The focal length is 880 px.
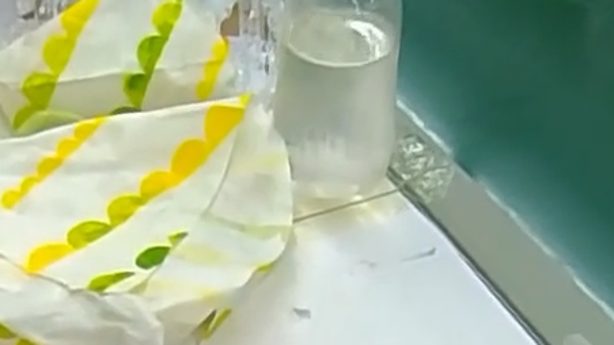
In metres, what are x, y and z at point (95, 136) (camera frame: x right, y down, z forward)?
(-0.116, -0.020, 0.477)

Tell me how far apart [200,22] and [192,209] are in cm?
13.2

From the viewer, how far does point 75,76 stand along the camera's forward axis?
0.516 meters

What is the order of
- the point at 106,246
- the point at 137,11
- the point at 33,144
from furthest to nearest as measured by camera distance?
1. the point at 137,11
2. the point at 33,144
3. the point at 106,246

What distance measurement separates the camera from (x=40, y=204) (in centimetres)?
45.2

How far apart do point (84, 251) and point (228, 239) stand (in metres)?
0.071

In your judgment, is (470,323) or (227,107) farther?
(227,107)

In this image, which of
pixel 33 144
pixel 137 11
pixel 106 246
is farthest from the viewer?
pixel 137 11

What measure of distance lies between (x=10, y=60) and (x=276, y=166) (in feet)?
0.572

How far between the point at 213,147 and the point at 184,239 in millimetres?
78

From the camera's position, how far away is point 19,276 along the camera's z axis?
0.408m

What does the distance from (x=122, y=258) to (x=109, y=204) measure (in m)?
0.050

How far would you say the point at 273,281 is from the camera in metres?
0.456

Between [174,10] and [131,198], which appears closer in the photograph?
[131,198]

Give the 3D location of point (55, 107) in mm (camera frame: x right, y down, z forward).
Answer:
(-147, -38, 508)

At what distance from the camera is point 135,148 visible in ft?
1.572

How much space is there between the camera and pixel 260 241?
17.57 inches

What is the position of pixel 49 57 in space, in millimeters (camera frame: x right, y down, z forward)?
(-153, -68, 517)

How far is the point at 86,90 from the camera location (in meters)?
0.517

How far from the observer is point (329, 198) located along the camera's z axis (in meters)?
0.507

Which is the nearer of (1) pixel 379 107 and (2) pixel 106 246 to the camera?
(2) pixel 106 246

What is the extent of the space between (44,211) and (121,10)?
0.141 metres

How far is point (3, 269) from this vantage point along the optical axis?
41.2cm
